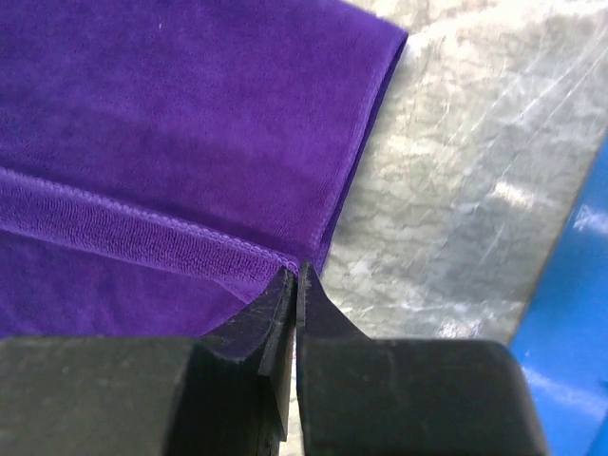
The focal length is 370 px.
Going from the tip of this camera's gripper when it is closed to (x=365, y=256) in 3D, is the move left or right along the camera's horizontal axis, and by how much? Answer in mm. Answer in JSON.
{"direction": "right", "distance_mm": 40}

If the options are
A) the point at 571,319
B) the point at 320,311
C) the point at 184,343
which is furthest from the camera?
the point at 571,319

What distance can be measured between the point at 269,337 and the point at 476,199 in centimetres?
19.5

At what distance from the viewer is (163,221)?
14.9 cm

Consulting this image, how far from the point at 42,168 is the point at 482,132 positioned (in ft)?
0.875

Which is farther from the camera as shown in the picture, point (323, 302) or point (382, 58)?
point (382, 58)

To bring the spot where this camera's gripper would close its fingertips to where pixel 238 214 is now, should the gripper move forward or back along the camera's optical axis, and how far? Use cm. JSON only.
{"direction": "forward", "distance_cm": 7.7}

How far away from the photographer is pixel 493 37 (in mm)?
218

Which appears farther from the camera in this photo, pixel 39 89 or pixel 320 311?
pixel 39 89

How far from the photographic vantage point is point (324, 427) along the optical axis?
2.9cm

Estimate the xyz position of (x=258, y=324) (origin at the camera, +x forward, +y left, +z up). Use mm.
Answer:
(85, 12, -22)

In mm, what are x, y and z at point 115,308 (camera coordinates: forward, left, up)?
(249, 132, -55)

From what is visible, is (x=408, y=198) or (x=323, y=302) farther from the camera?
(x=408, y=198)

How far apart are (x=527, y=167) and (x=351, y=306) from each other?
14.1cm

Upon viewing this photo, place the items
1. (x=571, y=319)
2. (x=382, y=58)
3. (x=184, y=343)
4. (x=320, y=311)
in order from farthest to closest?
(x=382, y=58) → (x=571, y=319) → (x=320, y=311) → (x=184, y=343)

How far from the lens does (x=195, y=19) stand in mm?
219

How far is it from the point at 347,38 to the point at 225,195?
0.117 m

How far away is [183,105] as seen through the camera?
0.224 meters

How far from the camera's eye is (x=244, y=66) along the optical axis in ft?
0.726

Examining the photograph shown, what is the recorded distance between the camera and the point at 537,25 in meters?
0.215

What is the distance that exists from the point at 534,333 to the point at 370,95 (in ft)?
0.559

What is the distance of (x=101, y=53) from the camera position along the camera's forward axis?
224 mm

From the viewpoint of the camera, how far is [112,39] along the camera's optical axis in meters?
0.223

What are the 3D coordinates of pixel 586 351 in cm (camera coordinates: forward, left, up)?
(16.2, -12.1, -5.5)

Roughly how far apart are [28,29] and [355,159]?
21.3cm

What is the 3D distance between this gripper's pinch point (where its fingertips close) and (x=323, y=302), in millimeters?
50

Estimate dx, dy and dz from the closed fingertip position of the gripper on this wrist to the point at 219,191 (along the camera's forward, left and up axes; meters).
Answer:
(0.077, 0.050, 0.039)
